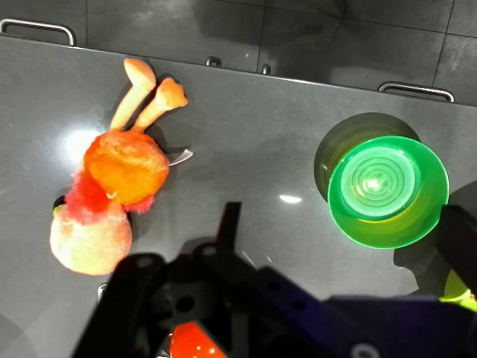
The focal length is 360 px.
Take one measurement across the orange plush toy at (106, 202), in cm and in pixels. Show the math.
Actual span: about 22.6 cm
Endpoints: (75, 270), (163, 80)
Span in pixels = sqrt((163 - 75)^2 + (270 - 80)^2) = 209 px
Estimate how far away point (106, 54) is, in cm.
39.5
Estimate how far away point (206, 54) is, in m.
1.34
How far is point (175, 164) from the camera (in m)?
0.43
